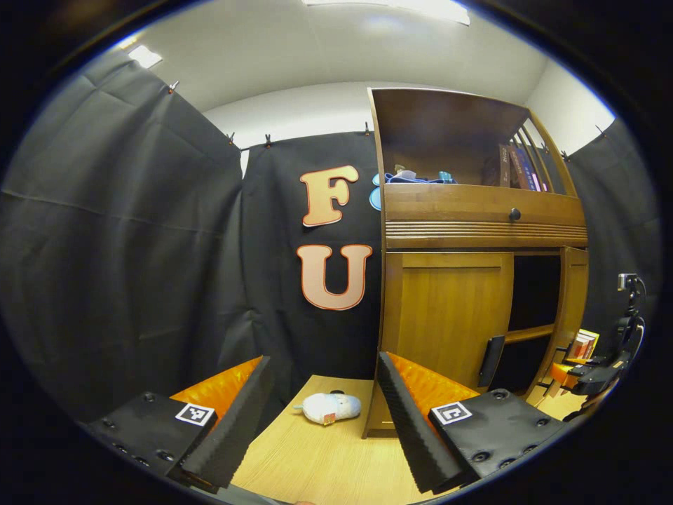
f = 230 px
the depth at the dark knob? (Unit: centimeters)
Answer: roughly 36.3cm
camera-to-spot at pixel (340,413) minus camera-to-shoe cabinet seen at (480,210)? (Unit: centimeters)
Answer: roughly 12.9cm
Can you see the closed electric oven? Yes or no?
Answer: no
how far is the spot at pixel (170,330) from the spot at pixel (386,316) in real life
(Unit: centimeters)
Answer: roughly 63.9cm
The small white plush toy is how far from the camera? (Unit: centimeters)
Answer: roughly 52.8cm
